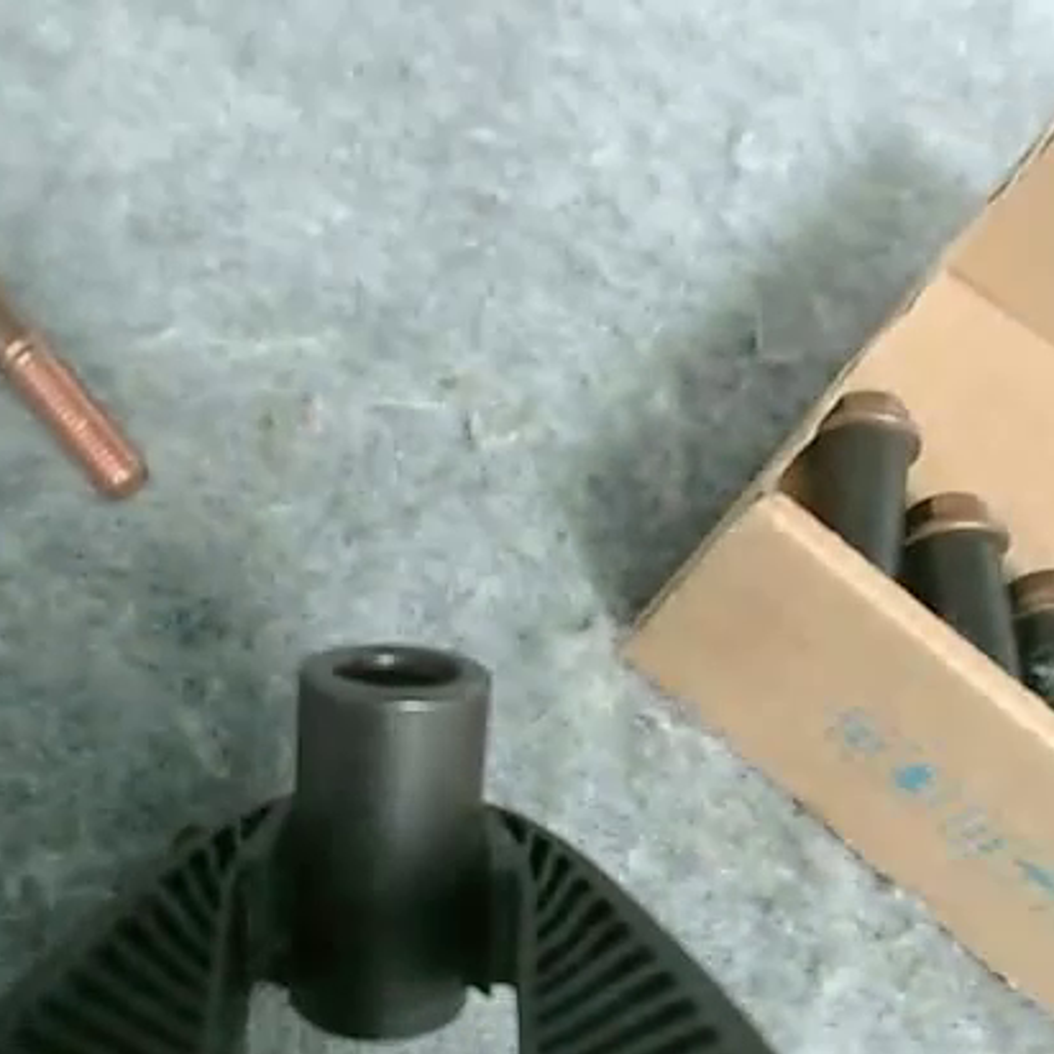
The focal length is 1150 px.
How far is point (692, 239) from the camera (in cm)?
24.9
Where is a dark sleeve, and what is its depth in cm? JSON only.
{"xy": [392, 743], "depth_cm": 11.0}
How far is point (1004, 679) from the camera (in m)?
0.15
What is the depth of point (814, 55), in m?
0.29
